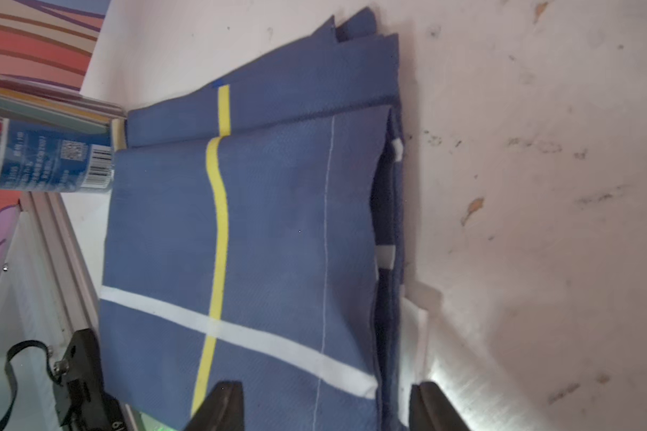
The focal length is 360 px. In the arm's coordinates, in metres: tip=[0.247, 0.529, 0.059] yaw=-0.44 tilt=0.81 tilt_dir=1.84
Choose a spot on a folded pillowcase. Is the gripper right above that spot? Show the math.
Folded pillowcase: pixel (270, 240)
Going straight down, the gripper lands at: (406, 360)
Gap right in the picture ≈ -0.061 m
Gap up in the picture ≈ 0.041 m
Picture right, in the arm's axes = (cos(yaw), sin(yaw)) = (cos(-0.44), sin(-0.44)) = (0.905, -0.426)
Picture up, in the arm's axes = (-sin(yaw), cos(yaw)) = (0.426, 0.905)
Move = gap right * picture right + gap up * picture up = -0.061 * (0.905, -0.426) + 0.041 * (0.426, 0.905) = (-0.038, 0.063) m
Goal = tip + move = (0.247, 0.529) + (-0.038, 0.063) = (0.209, 0.592) m
Distance to move = sqrt((-0.038)^2 + 0.063^2) = 0.074 m
Lined up (within 0.02 m)? 0.074 >= 0.02, so no
